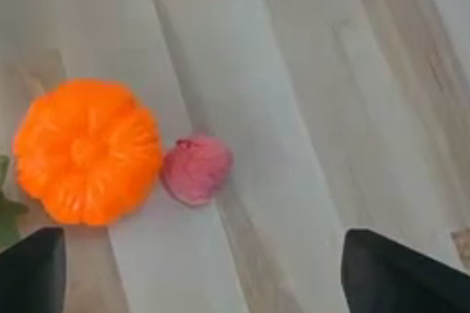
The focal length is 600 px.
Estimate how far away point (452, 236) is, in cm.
24.3
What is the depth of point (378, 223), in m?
0.242
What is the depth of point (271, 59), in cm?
25.4
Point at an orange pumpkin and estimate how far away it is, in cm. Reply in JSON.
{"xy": [89, 151], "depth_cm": 19.9}
